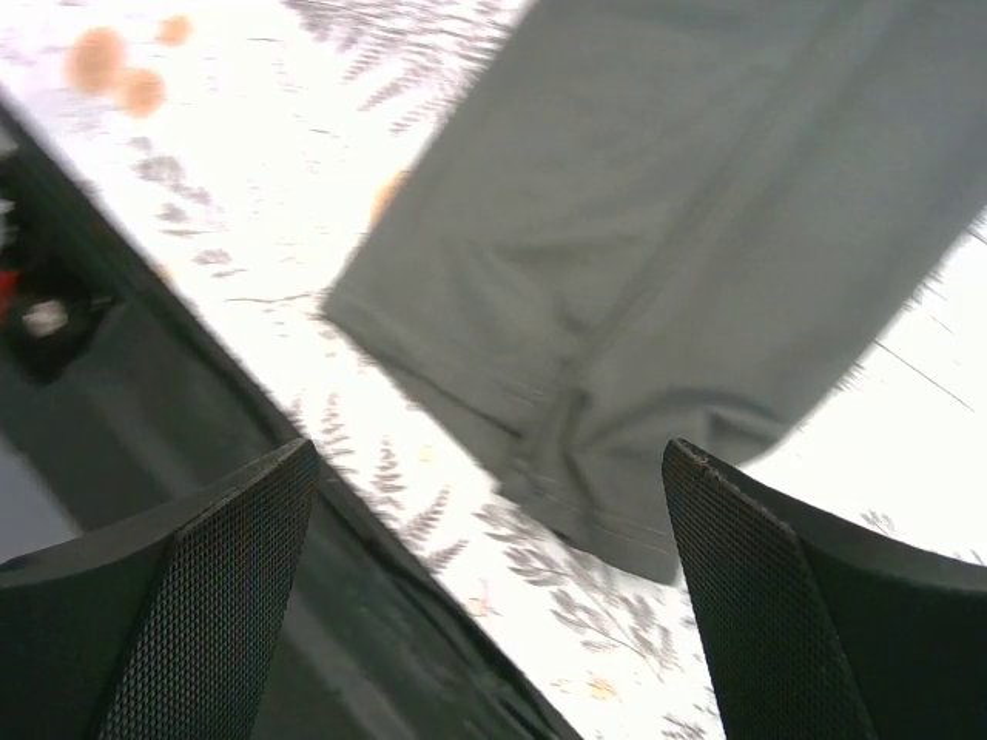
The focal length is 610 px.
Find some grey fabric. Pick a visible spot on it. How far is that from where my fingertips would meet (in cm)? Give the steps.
Where the fingertips would meet: at (488, 454), depth ~ 14.9 cm
Grey fabric: at (670, 216), depth ~ 25.9 cm
Forward = object depth - fingertip depth = 25.9 - 14.9 = 11.0 cm
Right of the fingertips ~ 7.7 cm
Down from the fingertips ~ -8.8 cm
Total distance = sqrt(forward**2 + right**2 + down**2) = sqrt(11.0**2 + 7.7**2 + (-8.8)**2) = 16.1 cm
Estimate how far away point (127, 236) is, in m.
0.329
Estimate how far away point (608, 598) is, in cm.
26.0
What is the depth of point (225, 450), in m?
0.309
